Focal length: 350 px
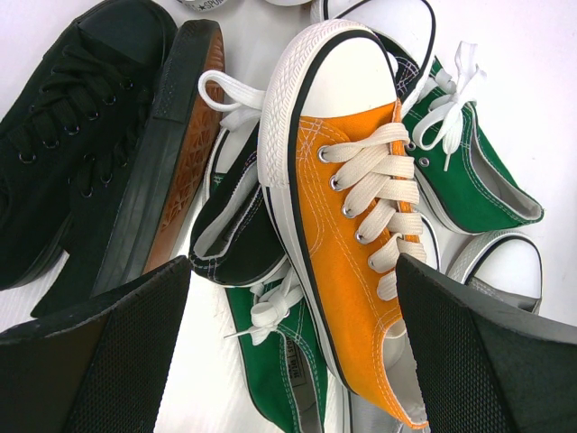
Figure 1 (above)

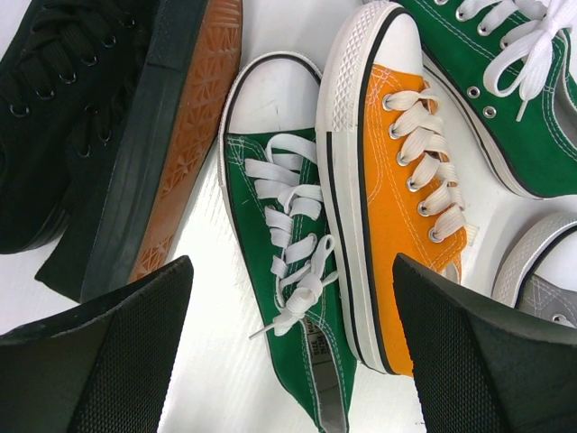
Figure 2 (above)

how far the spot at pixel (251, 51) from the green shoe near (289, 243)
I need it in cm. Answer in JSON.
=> {"estimate_cm": 14.9}
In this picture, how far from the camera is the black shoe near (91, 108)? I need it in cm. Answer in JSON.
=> {"estimate_cm": 21.9}
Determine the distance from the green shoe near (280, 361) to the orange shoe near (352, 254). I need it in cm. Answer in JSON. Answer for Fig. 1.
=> {"estimate_cm": 11.6}
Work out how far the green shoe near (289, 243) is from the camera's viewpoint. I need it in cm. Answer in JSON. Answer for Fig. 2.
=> {"estimate_cm": 22.0}
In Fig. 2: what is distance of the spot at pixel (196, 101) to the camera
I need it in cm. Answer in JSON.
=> {"estimate_cm": 19.6}
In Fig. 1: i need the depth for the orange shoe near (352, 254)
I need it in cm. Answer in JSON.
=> {"estimate_cm": 20.2}
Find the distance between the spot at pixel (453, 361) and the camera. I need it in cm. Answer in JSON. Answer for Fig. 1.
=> {"estimate_cm": 9.3}
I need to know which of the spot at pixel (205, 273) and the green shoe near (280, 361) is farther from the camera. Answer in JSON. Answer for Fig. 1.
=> {"estimate": "green shoe near (280, 361)"}
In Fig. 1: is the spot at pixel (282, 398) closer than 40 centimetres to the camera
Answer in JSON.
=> {"estimate": true}
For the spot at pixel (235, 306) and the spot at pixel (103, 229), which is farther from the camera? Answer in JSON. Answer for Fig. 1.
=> {"estimate": "spot at pixel (235, 306)"}
